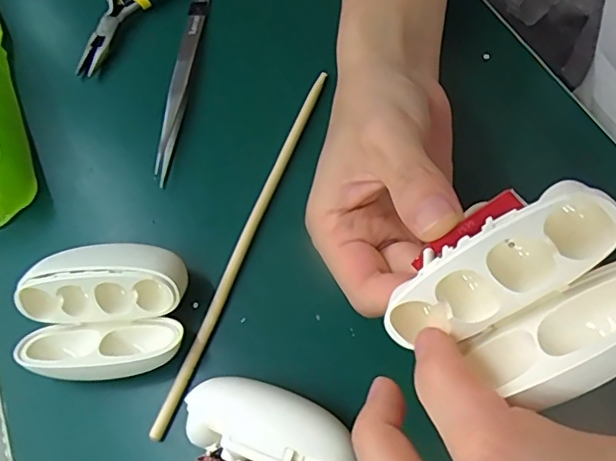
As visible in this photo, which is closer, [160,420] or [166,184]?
[160,420]

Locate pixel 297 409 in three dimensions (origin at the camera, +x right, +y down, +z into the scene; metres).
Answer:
(-0.004, 0.066, 0.200)

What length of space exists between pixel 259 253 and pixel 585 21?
0.941 m

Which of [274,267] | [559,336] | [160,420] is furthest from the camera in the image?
[274,267]

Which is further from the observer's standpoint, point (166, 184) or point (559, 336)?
point (166, 184)

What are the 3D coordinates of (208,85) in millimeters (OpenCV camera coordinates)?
(-56, -82, 301)

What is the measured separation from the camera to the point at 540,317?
13.9 cm

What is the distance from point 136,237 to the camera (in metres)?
0.259

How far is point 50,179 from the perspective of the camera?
277mm

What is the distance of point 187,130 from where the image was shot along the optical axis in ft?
0.927

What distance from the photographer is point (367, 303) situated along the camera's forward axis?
0.180 metres

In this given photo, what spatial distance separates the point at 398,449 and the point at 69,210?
20.8 cm

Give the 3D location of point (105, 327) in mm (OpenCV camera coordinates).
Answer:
(-86, 41, 229)

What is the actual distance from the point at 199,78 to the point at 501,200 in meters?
0.203

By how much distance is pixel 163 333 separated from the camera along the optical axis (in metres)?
0.229

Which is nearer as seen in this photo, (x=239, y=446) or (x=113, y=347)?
(x=239, y=446)

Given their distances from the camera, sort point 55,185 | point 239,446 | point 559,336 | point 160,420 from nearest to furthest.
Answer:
point 559,336 → point 239,446 → point 160,420 → point 55,185

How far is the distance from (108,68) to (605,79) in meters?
0.264

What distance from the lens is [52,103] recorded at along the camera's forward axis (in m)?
0.307

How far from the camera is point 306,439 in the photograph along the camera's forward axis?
0.626 feet

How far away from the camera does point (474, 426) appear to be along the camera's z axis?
0.116 m

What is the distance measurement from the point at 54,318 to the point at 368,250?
137mm

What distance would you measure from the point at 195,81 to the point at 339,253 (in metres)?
0.153
